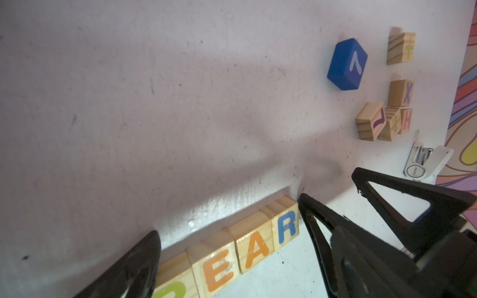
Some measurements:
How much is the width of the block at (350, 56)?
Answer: 3.1 centimeters
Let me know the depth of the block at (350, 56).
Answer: 14.0 centimeters
